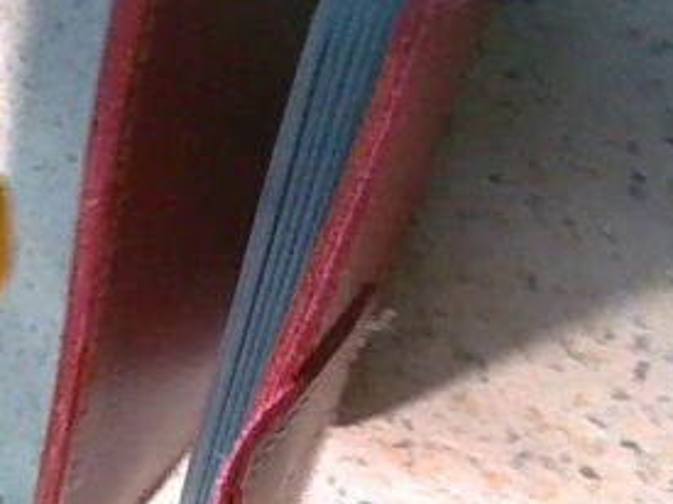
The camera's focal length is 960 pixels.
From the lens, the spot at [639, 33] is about 0.13 m away.
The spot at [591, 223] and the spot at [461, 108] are 0.03 m apart.
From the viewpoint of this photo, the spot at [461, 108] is 0.16 m away.
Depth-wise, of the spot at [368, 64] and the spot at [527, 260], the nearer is the spot at [368, 64].
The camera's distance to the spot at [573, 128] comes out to 0.14 m.
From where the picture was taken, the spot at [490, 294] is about 0.16 m away.
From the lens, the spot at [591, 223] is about 0.14 m away.
